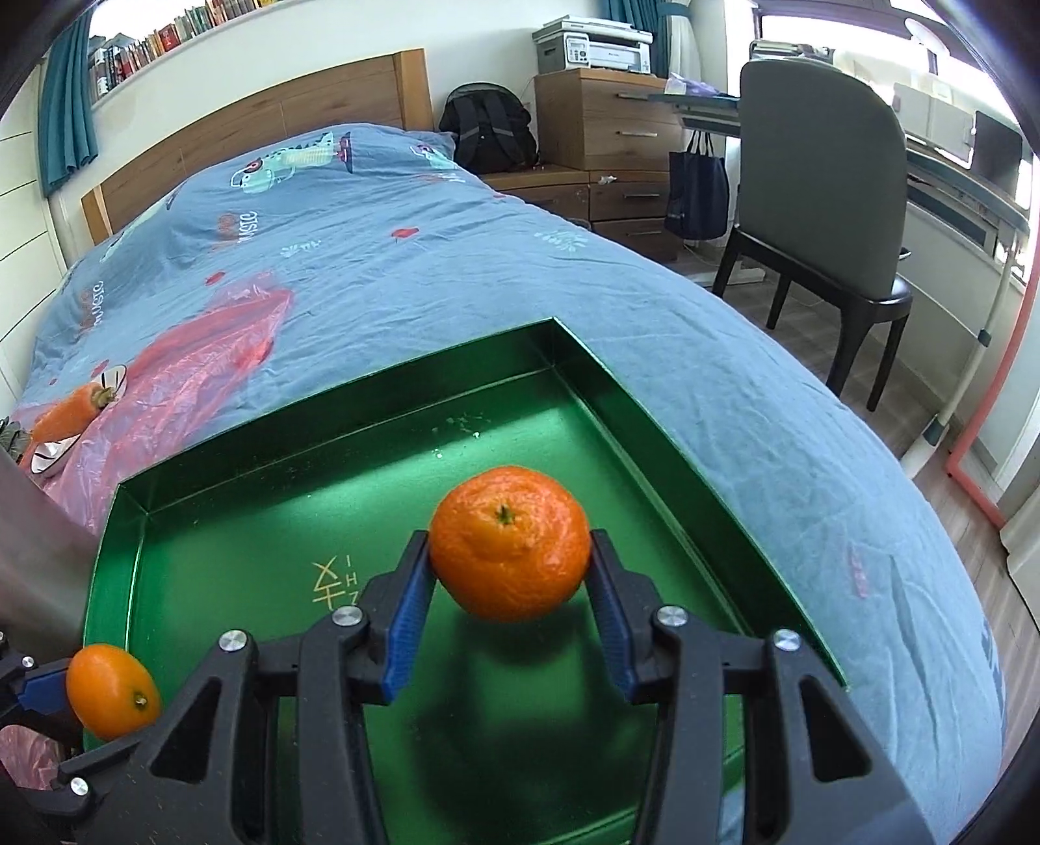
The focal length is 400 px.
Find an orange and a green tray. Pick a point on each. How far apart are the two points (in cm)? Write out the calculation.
Orange: at (511, 541), depth ≈ 9.3 cm
Green tray: at (511, 738), depth ≈ 10.5 cm
Gap across the image ≈ 7.5 cm
Depth gap = 10.5 − 9.3 = 1.2 cm
Distance = √(gap across the image² + depth gap²) = √(7.5² + 1.2²) = 7.6 cm
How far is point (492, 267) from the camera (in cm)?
35.4
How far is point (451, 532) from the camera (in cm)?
10.0
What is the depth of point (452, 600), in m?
0.143
